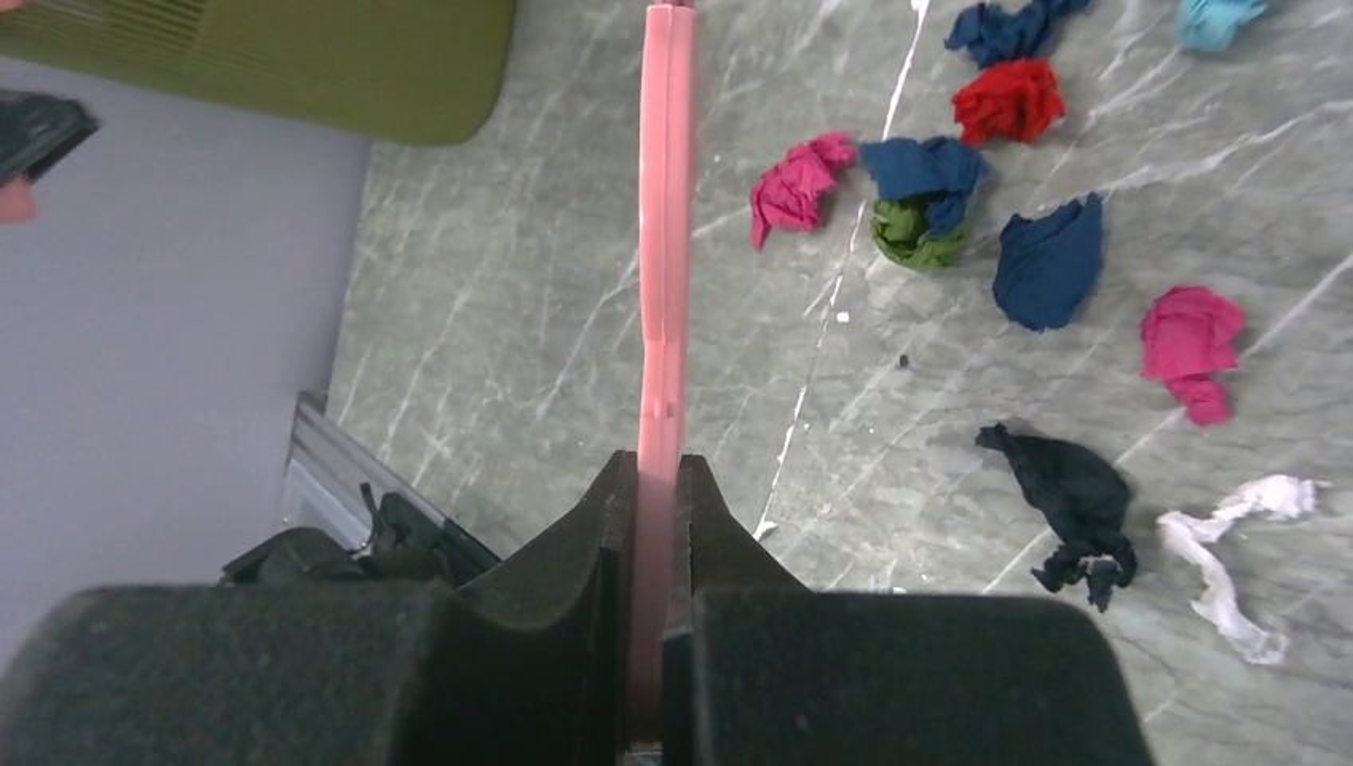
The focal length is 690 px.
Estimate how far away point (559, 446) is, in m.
0.496
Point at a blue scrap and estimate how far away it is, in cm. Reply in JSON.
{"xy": [1050, 267], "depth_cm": 28.5}
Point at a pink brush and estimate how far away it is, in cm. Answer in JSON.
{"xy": [669, 32], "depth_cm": 14.2}
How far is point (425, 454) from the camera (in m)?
0.597
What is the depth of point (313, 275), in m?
0.686
